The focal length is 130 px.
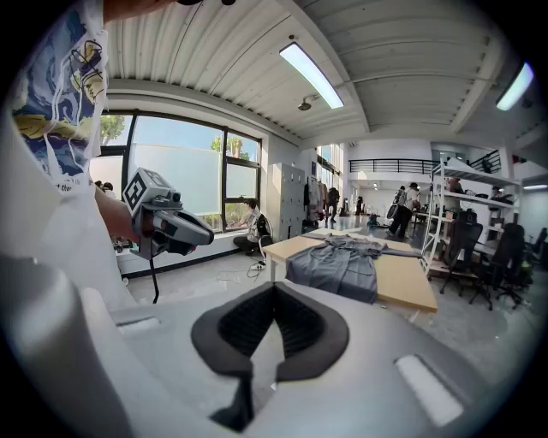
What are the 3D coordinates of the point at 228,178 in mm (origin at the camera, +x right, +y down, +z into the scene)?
(-979, -849, 2541)

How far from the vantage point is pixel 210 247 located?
85.22 inches

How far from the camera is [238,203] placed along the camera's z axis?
279.0 cm

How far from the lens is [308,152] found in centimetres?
398.9

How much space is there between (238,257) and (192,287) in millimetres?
1075

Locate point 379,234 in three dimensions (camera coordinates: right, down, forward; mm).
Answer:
(2965, 450, 3069)

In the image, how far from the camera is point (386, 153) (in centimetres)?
570.4

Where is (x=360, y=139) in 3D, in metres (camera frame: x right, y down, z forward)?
(1.989, -1.880, 2.423)

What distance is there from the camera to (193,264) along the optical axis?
1965 millimetres

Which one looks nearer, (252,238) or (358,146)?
(252,238)

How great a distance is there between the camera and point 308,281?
2.047 feet

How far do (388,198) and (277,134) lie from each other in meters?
7.524

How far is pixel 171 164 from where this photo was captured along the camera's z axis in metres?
1.769

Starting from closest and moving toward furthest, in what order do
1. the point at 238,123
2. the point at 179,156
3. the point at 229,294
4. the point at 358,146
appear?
the point at 229,294 < the point at 179,156 < the point at 238,123 < the point at 358,146

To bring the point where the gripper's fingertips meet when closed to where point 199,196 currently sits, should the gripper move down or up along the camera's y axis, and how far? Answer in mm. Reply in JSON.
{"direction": "up", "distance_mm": 476}

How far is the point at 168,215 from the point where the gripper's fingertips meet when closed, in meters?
0.196

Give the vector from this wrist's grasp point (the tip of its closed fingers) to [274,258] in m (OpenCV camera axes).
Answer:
(0.002, 0.221, 0.760)

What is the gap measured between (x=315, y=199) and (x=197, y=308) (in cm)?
377.2

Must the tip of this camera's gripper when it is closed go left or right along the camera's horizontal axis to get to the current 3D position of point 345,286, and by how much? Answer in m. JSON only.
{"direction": "right", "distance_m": 0.322}

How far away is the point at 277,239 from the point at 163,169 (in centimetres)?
257.8

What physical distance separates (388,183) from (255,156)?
7.789 m

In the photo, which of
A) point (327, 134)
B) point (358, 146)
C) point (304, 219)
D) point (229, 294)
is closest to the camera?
point (229, 294)

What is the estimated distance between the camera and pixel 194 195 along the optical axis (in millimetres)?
2133

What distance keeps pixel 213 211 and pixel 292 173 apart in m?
1.887

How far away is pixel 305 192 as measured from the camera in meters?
3.758

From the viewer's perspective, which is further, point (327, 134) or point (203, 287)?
point (327, 134)
